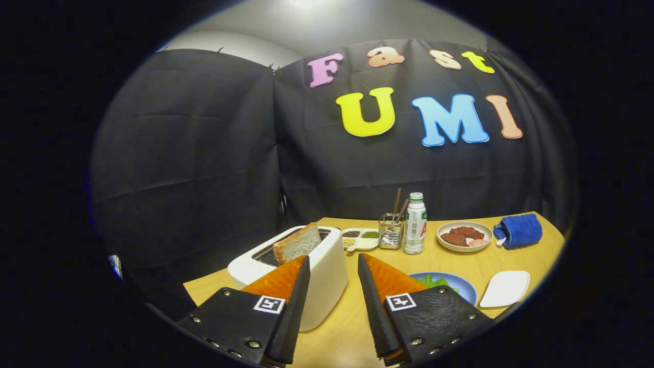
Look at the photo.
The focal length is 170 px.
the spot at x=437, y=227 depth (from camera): 57.1 cm
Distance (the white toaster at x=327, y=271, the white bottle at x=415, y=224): 29.7 cm
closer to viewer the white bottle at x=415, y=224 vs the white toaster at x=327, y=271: the white toaster
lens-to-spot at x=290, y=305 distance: 6.7 cm
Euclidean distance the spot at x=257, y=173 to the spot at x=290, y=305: 96.9 cm
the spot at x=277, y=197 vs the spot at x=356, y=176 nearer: the spot at x=356, y=176
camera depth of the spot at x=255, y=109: 87.5 cm
